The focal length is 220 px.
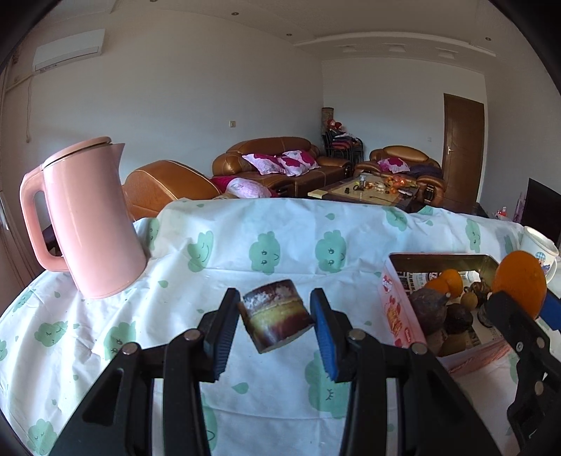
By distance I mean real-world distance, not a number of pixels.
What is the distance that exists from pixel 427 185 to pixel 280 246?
3310 millimetres

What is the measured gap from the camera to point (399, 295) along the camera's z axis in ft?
0.58

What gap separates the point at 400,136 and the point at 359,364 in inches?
179.11

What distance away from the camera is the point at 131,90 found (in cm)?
142.8

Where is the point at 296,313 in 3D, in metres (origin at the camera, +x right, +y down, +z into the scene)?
(0.010, 0.034, 0.095)

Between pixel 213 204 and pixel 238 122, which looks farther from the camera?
pixel 238 122

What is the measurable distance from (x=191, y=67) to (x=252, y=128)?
1.31 meters

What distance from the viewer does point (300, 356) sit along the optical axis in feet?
0.56

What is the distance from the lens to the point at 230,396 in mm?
136

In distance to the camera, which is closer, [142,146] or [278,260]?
[278,260]

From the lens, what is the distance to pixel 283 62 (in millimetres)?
2801

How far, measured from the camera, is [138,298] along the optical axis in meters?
0.22

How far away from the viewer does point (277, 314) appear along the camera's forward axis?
0.09m

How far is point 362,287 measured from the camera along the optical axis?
0.25 m

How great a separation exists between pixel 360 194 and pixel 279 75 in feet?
9.07

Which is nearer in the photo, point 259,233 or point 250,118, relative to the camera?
point 259,233

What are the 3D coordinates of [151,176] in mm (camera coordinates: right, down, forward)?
(-715, -370, 1067)

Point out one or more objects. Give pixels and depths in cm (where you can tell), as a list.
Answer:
- cloud-print tablecloth (245, 253): 30.4 cm
- orange (522, 281)
- open tin box (393, 298): 19.0 cm
- tall pink kettle (88, 218)
